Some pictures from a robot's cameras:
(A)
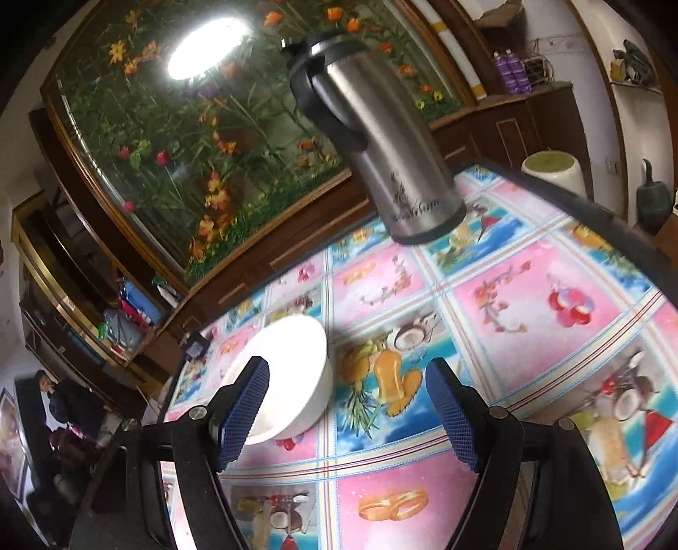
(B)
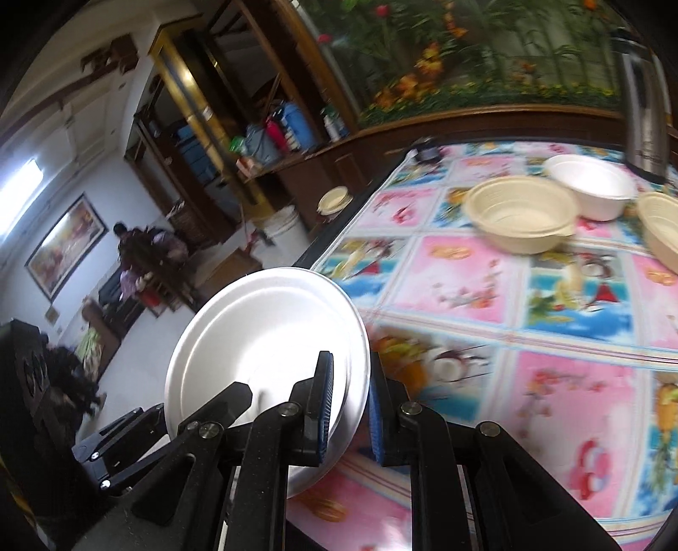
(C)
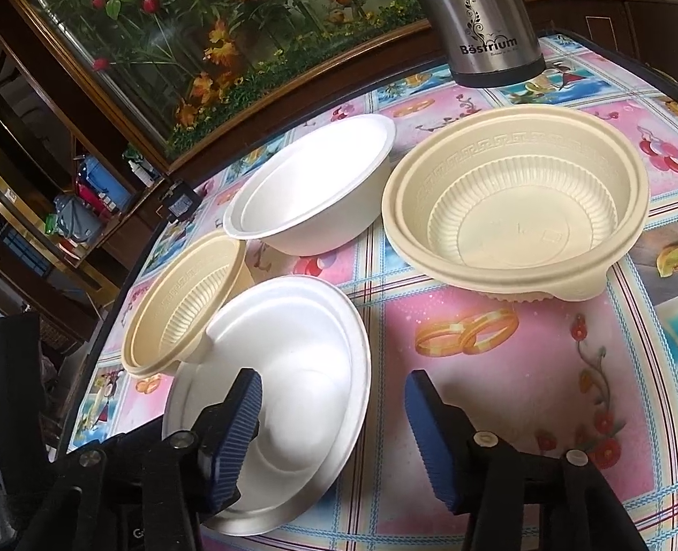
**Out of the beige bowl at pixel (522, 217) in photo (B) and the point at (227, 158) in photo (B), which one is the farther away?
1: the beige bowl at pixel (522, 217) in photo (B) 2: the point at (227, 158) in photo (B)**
2

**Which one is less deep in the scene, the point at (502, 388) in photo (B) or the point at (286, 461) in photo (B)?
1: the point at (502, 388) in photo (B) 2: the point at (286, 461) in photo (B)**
2

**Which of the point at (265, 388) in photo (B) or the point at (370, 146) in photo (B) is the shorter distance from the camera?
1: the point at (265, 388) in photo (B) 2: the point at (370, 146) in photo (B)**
1

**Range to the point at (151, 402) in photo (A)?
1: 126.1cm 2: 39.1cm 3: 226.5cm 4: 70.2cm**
3

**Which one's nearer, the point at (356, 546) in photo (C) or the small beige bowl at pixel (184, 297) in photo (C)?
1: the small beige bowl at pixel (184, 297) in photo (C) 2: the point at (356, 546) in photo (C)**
2

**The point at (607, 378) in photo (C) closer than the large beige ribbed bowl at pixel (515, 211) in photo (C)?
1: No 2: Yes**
2

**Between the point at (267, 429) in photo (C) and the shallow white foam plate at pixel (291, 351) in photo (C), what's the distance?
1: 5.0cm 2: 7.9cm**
1

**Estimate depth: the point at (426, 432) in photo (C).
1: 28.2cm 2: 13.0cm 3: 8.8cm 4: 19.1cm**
3

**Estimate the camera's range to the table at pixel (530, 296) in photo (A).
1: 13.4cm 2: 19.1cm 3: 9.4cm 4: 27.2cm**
2

